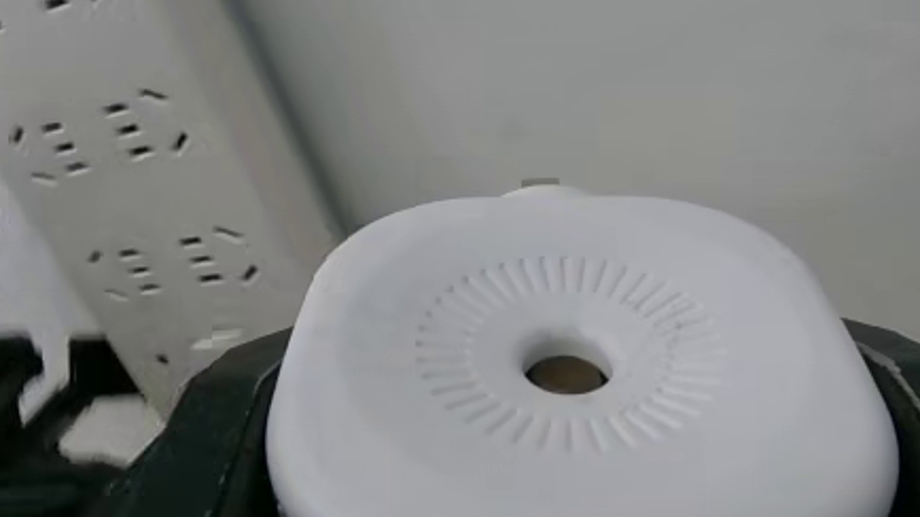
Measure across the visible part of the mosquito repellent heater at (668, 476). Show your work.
Real span ~ 5.1 cm
Edges: (270, 476), (897, 476)
Apparent span = 897 - 270 = 627 px
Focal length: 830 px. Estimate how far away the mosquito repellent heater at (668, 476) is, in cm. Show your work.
Depth = focal length * real span / apparent span = 830 * 5.1 / 627 = 6.8 cm
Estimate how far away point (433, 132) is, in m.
0.252
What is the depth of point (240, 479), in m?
0.067
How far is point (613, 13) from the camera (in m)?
0.206
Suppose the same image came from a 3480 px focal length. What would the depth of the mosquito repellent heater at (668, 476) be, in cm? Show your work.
Depth = focal length * real span / apparent span = 3480 * 5.1 / 627 = 28.3 cm
